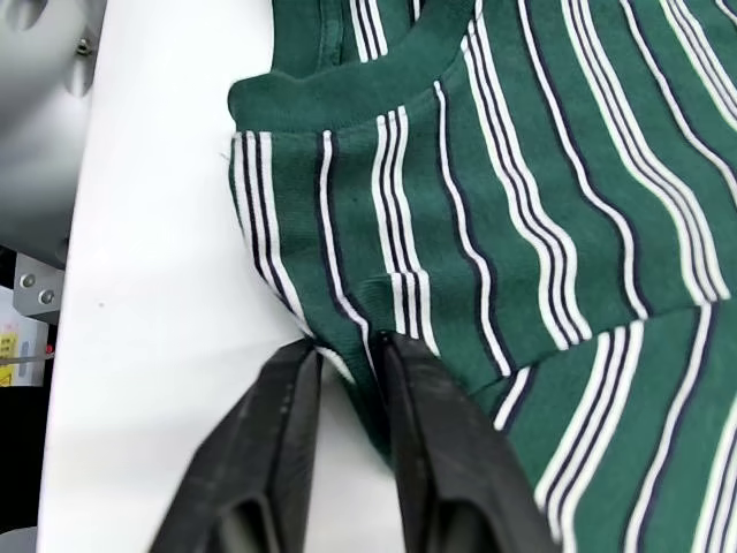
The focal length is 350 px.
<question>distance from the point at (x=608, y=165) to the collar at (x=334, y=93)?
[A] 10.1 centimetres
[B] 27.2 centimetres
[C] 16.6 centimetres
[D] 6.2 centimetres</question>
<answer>[A]</answer>
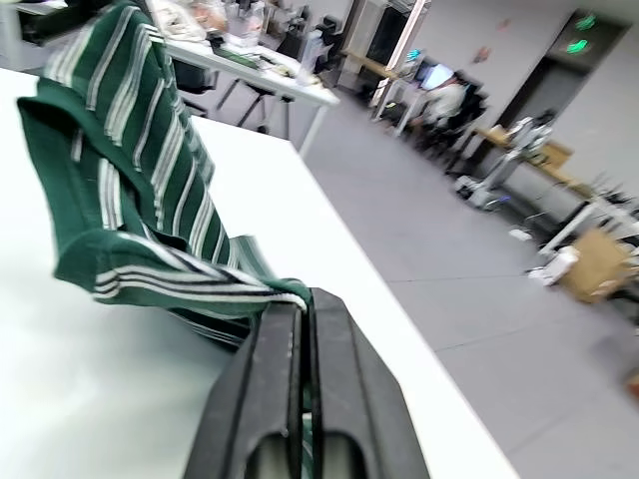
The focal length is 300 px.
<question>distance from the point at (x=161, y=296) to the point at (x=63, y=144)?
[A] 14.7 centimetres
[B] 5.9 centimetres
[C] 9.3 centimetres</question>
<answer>[C]</answer>
